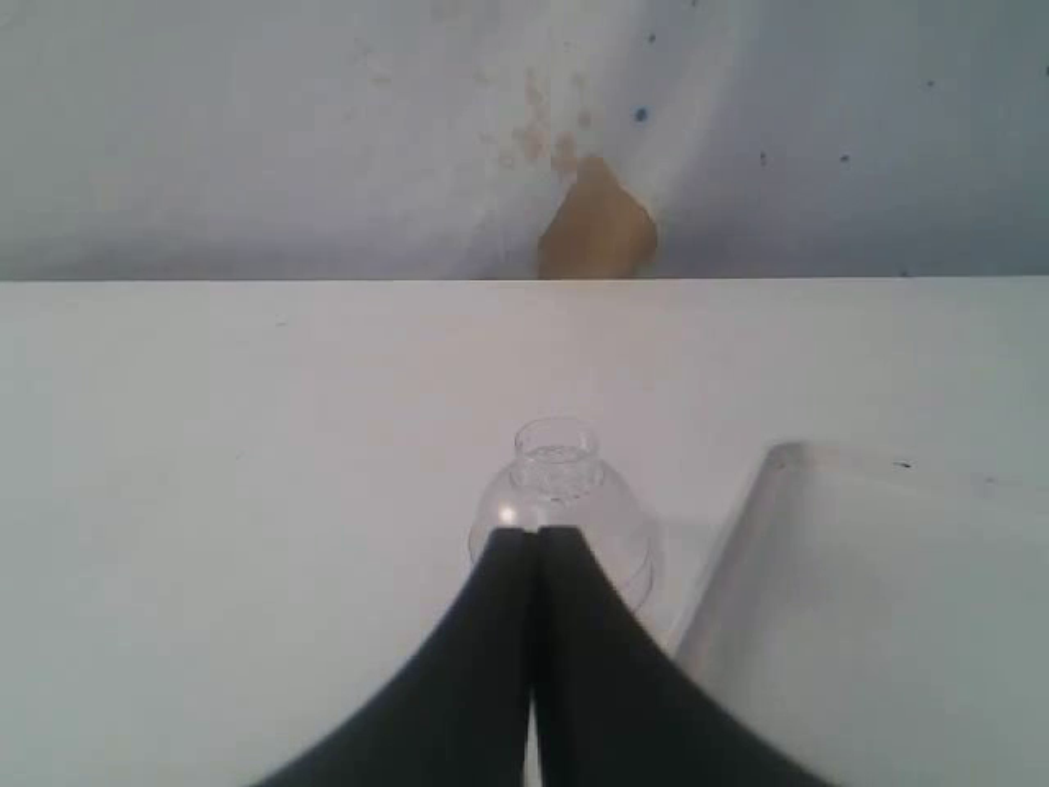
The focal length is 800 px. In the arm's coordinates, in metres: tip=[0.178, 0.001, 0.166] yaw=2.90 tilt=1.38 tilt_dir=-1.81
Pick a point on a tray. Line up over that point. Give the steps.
Tray: at (869, 623)
Where the gripper would land: below the image
Offset right in the image ≈ 0.150 m
Offset up in the image ≈ 0.163 m
Image right, in the arm's axes = (cos(yaw), sin(yaw)) = (cos(2.90), sin(2.90)) = (-0.971, 0.239)
Image up, in the arm's axes = (-sin(yaw), cos(yaw)) = (-0.239, -0.971)
Move = offset right × image right + offset up × image up = 0.150 × (-0.971, 0.239) + 0.163 × (-0.239, -0.971) = (-0.185, -0.122) m
New position = tip + move = (0.178, 0.001) + (-0.185, -0.122) = (-0.007, -0.121) m
Length of the move = √((-0.185)² + (-0.122)²) = 0.222 m
Lined up before the move (within 0.02 m)? 0.222 ≥ 0.02, so no
